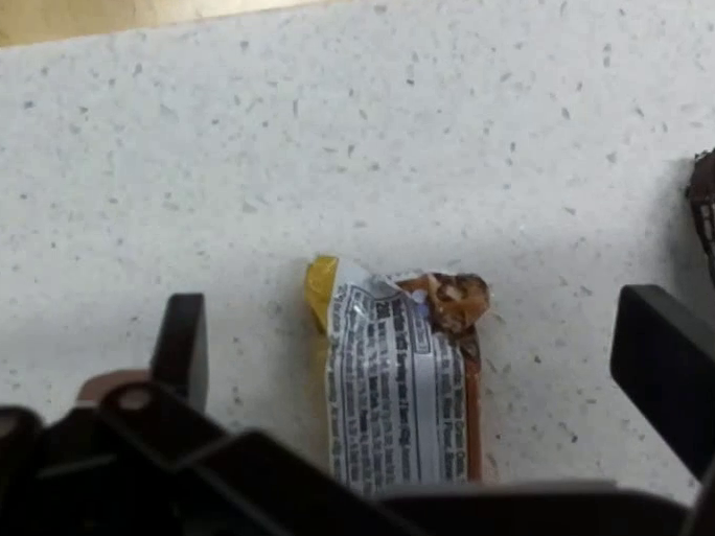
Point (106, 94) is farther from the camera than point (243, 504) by 13 cm.
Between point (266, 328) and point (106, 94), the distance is 8 cm.
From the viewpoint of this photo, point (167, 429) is 11 cm away.
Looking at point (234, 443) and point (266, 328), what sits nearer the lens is point (234, 443).
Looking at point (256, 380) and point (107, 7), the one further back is point (107, 7).
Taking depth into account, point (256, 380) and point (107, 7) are 22 cm apart.
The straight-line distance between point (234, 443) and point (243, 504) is 1 cm.
